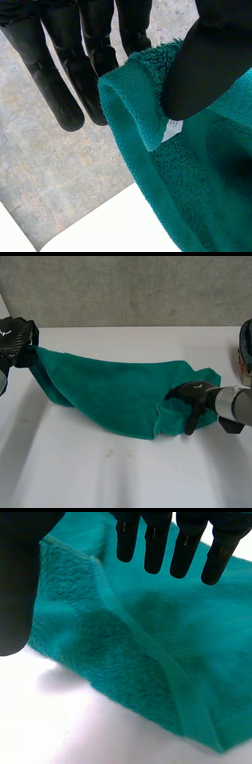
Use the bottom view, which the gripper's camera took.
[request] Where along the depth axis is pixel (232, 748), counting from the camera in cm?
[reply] 14.0 centimeters
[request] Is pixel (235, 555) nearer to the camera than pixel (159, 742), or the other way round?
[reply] pixel (159, 742)
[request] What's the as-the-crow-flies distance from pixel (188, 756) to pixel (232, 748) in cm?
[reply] 3.1 centimeters
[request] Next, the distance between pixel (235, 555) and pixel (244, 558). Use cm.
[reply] 1.7 centimeters
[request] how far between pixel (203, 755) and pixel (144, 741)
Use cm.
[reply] 3.9 centimeters
